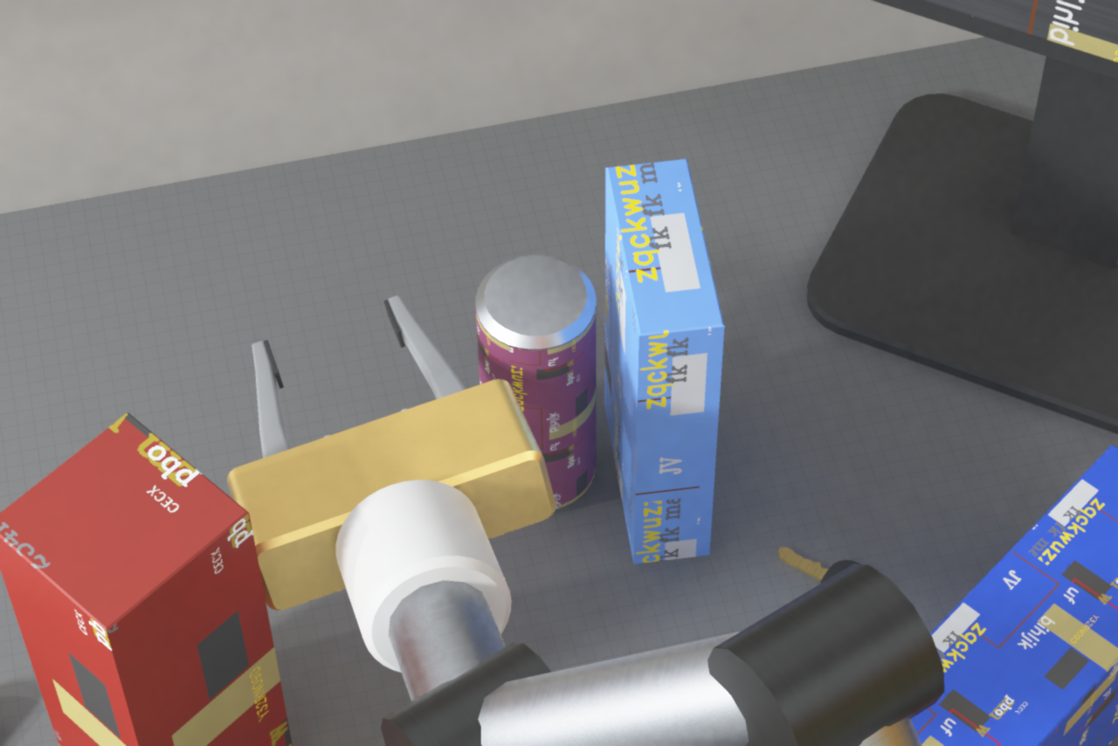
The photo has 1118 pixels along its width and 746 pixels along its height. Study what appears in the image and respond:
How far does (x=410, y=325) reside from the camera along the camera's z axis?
1165mm

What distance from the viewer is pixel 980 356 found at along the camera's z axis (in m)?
1.285

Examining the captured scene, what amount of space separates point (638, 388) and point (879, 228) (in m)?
0.266

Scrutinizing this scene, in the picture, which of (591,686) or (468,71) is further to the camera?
(468,71)

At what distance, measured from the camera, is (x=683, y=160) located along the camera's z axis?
45.05 inches

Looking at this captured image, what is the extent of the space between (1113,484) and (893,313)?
0.201 m

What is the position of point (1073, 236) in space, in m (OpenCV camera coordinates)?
(0.256, -0.068, 1.312)

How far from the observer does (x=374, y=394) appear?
1287 millimetres

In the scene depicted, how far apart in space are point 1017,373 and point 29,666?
48.8cm

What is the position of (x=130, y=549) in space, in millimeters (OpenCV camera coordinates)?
(-162, 66, 995)

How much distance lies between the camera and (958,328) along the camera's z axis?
4.250ft

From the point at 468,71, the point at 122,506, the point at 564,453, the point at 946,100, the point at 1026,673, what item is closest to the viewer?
the point at 122,506

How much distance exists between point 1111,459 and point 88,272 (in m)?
0.524

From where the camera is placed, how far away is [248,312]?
131.9 centimetres

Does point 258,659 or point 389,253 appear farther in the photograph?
point 389,253

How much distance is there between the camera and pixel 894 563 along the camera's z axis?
1225 millimetres

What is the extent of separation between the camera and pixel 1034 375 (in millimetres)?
1278

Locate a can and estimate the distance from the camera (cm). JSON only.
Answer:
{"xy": [545, 360], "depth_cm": 114.6}
